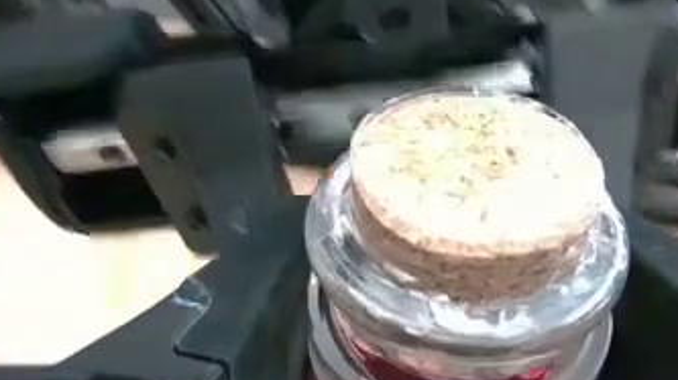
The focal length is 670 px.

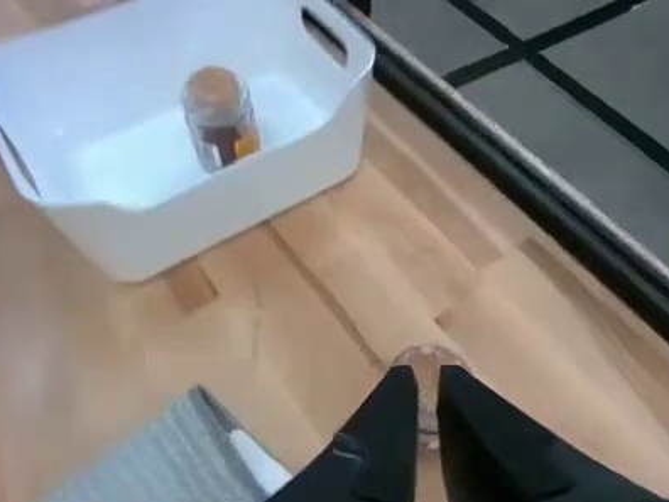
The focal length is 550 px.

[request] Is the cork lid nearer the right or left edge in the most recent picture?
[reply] left
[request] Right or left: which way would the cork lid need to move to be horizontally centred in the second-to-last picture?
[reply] left
